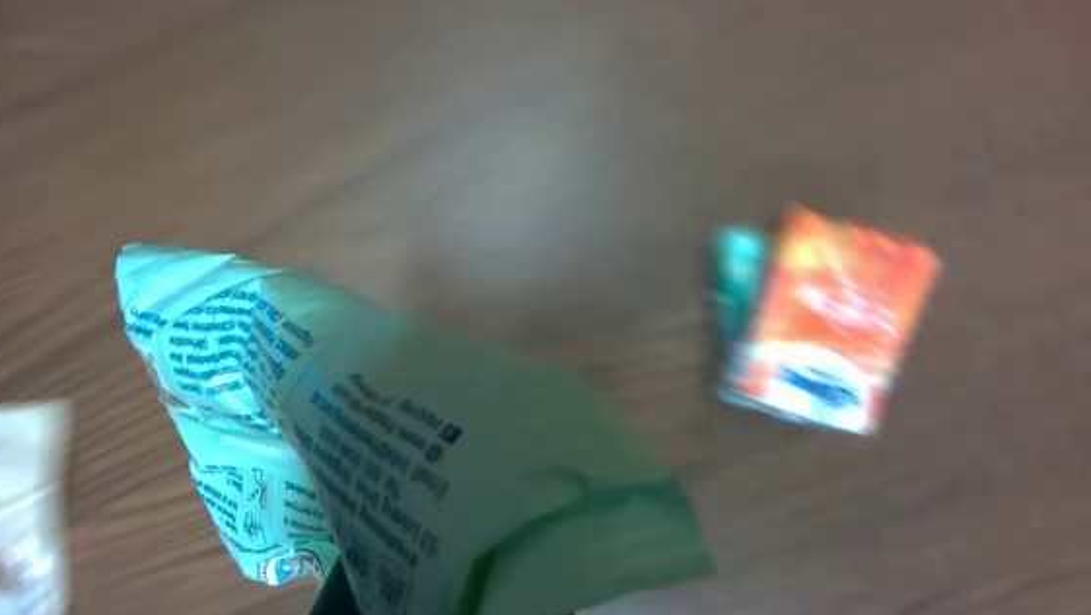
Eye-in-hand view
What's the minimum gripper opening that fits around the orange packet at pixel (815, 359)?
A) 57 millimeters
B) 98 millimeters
A)
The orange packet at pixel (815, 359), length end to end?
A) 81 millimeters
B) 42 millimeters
A)
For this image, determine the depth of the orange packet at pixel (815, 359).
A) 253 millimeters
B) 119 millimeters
A)
